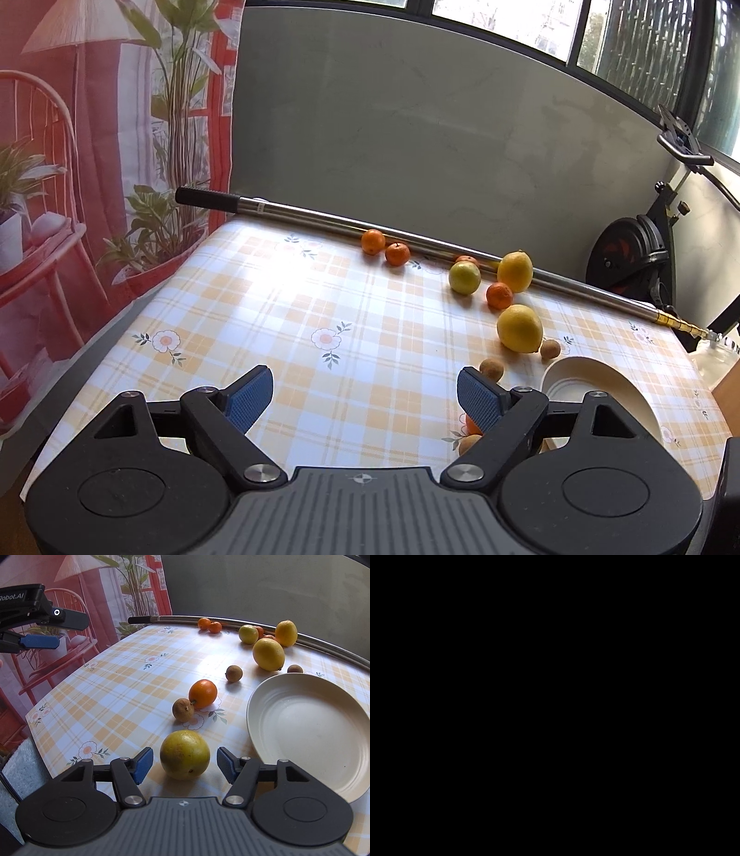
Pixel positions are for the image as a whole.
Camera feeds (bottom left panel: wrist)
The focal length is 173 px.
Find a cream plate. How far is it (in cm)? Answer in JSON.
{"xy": [259, 703], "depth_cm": 20.0}
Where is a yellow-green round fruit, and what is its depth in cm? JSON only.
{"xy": [185, 754], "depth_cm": 12.0}
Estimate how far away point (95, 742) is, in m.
0.211
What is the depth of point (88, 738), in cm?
21.8
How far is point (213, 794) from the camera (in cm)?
14.7
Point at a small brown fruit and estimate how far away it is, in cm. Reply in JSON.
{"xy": [183, 709], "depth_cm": 20.4}
